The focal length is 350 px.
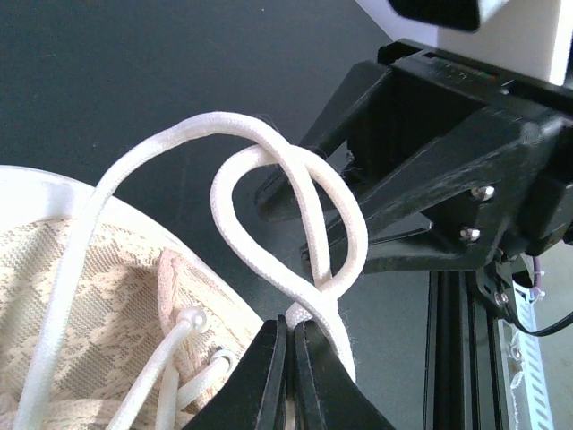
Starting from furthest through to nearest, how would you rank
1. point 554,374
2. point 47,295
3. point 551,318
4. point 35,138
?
point 551,318
point 554,374
point 35,138
point 47,295

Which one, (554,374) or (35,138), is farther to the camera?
(554,374)

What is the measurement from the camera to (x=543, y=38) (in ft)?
0.376

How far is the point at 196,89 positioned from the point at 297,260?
0.132 meters

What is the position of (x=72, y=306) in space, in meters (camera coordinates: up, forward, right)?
(-0.028, 0.108, -0.066)

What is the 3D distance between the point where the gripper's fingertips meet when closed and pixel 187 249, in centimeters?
5.8

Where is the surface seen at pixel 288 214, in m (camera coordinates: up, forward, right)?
(0.001, 0.150, 0.001)

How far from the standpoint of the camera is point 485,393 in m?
0.272

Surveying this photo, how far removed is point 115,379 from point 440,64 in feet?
0.536

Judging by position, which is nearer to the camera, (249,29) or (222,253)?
(222,253)

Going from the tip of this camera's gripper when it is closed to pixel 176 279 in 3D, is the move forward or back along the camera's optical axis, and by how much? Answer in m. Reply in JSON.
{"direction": "forward", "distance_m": 0.025}

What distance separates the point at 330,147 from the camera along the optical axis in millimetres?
142

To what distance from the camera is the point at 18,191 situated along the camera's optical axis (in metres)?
0.100

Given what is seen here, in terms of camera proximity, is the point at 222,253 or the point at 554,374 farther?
the point at 554,374

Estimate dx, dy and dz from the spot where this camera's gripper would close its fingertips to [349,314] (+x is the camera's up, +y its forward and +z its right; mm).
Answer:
(-30, 132, 40)

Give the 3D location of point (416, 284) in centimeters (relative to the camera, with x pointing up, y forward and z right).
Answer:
(-5.4, 28.7, 10.6)

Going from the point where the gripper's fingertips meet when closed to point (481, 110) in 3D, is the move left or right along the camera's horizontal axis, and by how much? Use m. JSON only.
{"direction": "right", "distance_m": 0.062}

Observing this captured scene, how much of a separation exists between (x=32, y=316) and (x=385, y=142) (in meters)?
0.146

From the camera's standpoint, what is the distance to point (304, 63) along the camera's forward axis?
13.29 inches

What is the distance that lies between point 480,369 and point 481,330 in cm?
3.9

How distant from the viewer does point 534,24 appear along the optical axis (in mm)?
114

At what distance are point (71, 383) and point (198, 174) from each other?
0.418ft

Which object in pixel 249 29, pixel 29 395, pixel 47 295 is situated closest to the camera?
pixel 29 395

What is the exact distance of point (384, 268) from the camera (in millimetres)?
135

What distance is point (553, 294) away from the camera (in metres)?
0.447

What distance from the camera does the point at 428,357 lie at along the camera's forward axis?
0.840ft

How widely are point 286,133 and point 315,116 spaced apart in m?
0.050
